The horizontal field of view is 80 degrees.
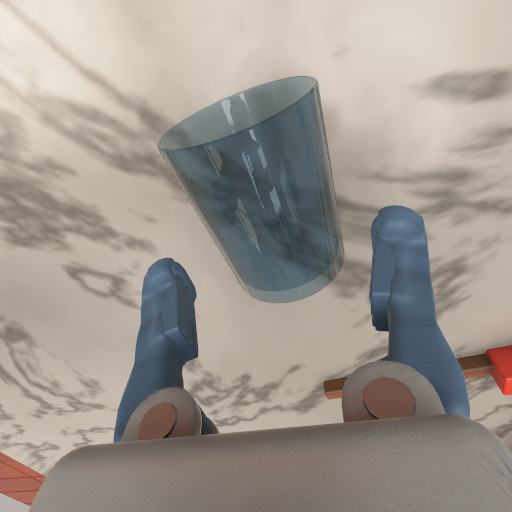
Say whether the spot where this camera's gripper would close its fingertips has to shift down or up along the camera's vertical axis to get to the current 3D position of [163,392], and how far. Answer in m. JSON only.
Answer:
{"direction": "down", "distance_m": 0.034}

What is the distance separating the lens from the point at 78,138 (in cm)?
17.7

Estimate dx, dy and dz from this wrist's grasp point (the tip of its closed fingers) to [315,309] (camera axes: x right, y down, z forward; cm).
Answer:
(4.1, 4.4, 12.9)

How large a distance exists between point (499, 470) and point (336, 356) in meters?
0.266

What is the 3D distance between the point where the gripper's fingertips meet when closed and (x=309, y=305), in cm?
13.7

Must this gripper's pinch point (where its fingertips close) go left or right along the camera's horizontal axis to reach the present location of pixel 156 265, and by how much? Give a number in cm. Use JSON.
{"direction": "left", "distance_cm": 4.6}

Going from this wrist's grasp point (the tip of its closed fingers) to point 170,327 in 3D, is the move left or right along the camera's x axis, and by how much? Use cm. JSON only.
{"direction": "left", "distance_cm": 3.4}

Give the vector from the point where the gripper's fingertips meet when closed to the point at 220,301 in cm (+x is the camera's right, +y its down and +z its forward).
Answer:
(-3.7, 3.8, 12.9)

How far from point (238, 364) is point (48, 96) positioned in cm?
25.6

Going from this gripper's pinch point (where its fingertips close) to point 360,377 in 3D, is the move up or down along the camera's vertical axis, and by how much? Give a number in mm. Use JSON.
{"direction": "down", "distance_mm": 26}

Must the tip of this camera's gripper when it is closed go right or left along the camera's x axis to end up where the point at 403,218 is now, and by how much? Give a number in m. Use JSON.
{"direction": "right", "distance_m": 0.039}

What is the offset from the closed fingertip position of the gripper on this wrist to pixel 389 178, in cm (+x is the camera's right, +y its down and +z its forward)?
(7.2, -4.6, 5.9)

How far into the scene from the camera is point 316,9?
0.137m

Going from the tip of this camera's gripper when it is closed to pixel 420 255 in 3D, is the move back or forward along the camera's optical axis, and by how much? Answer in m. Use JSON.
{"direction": "back", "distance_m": 0.034}

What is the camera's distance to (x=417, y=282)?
81mm

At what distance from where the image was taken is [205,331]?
275mm

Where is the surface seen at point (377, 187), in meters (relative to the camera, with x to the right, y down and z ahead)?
(0.074, -0.042, 0.186)

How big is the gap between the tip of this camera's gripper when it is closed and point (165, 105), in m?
0.106

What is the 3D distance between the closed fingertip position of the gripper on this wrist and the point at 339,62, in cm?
10.3

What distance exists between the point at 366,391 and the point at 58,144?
204mm
